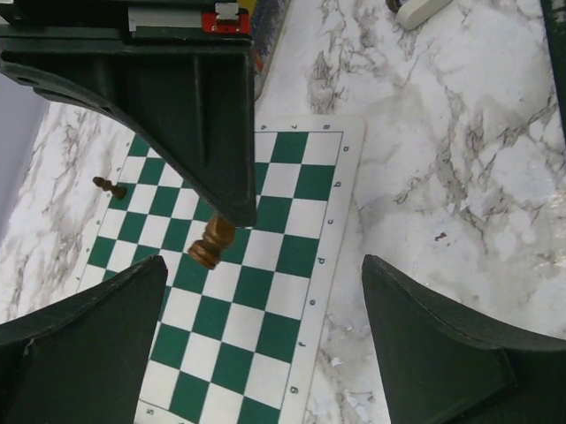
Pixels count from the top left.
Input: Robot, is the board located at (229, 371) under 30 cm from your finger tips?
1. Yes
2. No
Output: 1.
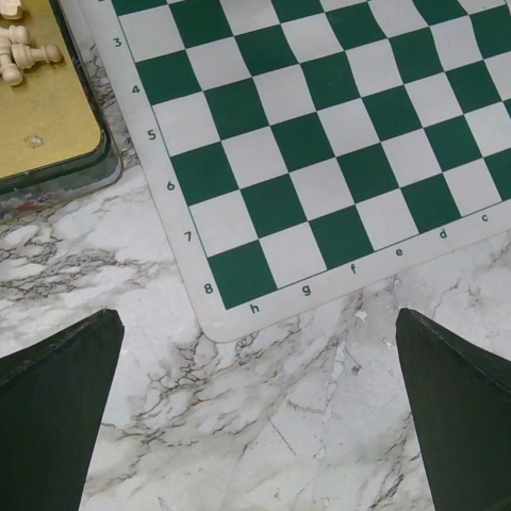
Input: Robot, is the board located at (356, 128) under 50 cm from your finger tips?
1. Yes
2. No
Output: 1.
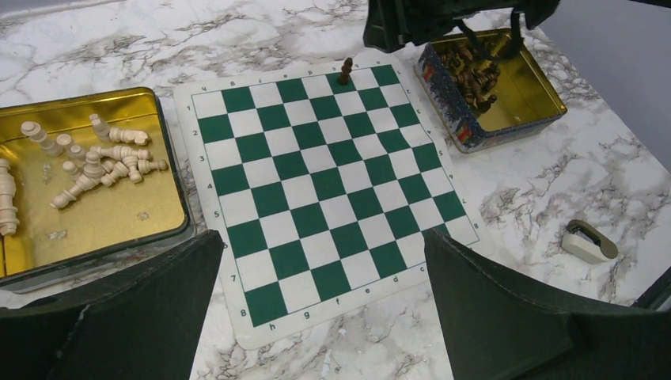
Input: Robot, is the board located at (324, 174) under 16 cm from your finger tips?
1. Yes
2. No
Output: 2.
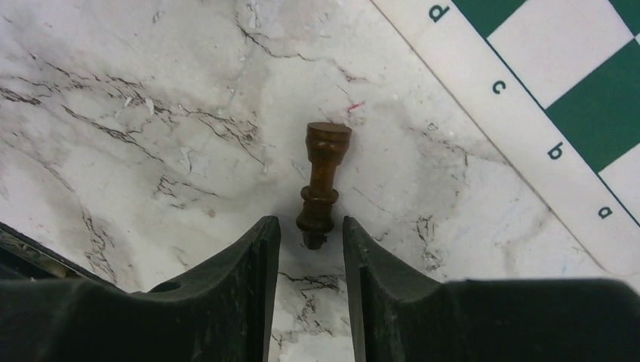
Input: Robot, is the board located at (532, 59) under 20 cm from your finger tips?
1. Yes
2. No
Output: 1.
